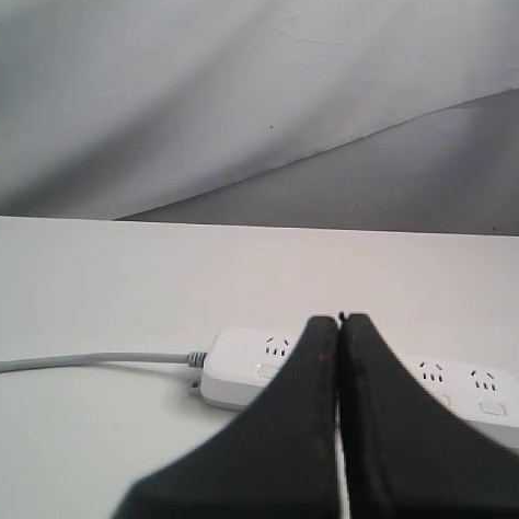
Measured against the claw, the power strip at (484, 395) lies right.
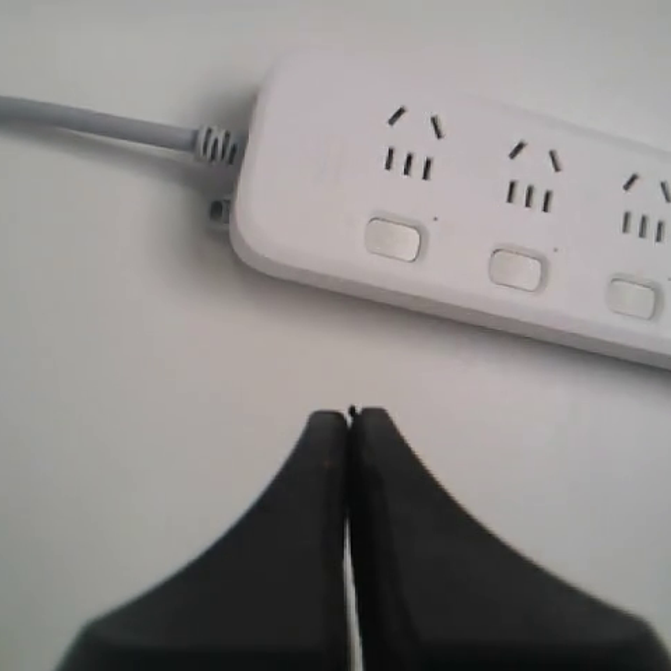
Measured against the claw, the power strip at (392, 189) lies right.
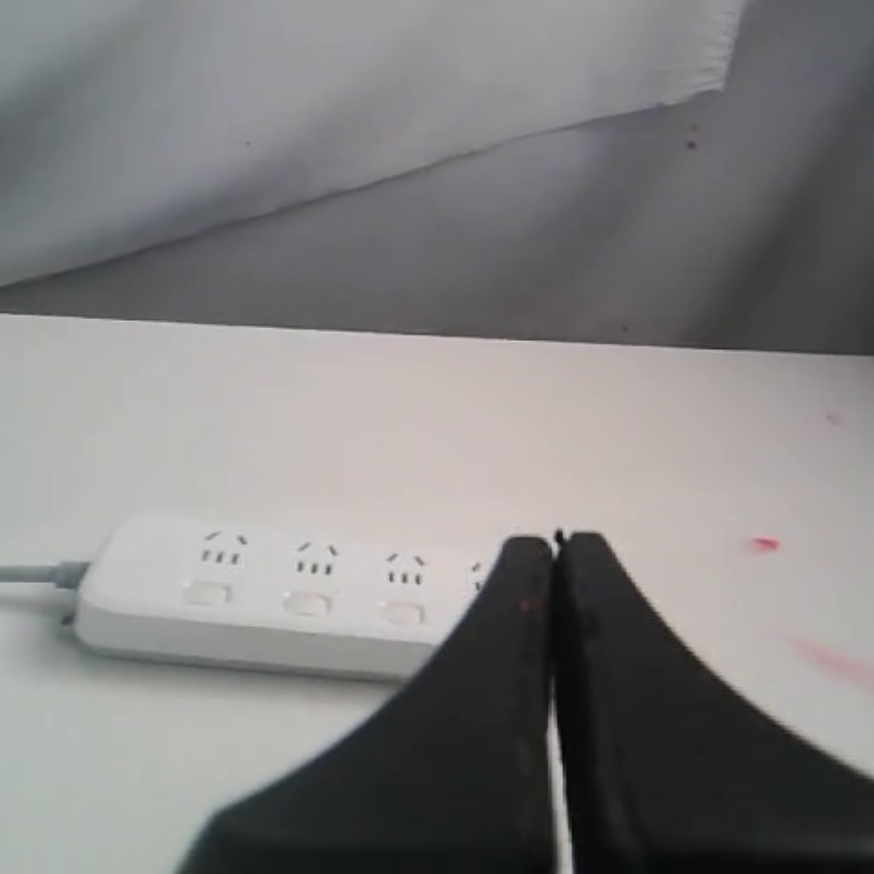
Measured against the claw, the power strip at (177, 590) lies left.
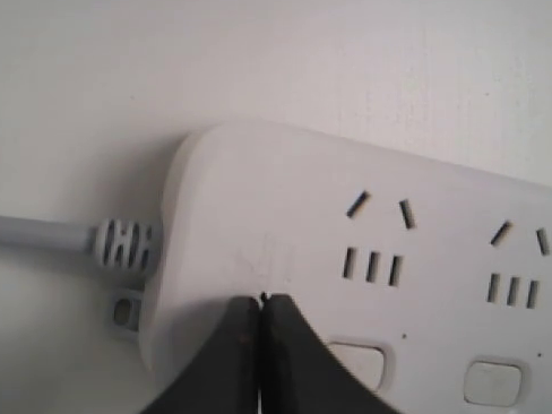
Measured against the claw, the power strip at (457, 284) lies right.
